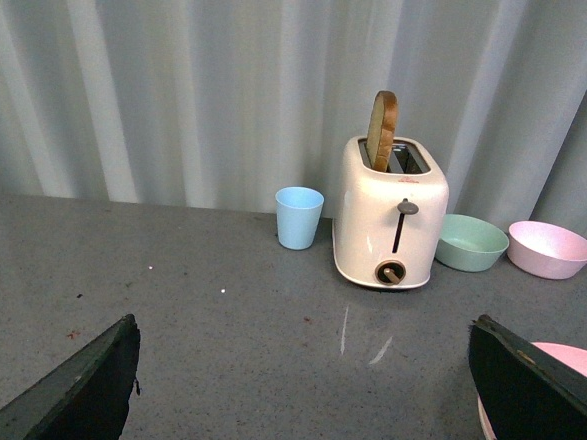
### Robot, how far forward along the tool axis is the cream toaster at <388, 222> from your fingertips? Use a full sentence.
The forward offset of the cream toaster at <388, 222> from the gripper's fingertips along the gripper's axis is 36.7 cm.

### Work out how far left or right the cream toaster at <388, 222> is from the claw. Use a full sentence.
Compared with the fingertips, the cream toaster at <388, 222> sits off to the side by 14.3 cm to the right.

